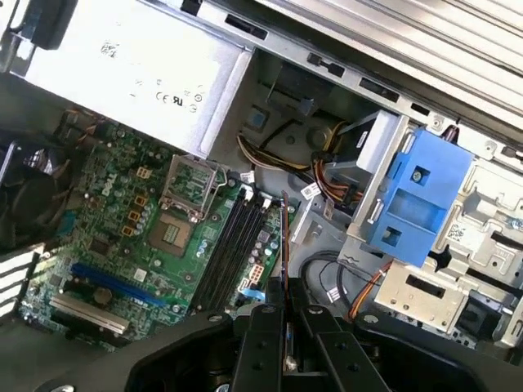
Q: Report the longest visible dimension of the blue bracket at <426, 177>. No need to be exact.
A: ~0.08 m
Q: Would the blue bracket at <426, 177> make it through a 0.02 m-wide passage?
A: no
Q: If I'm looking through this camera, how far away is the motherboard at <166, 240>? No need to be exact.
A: ~0.36 m
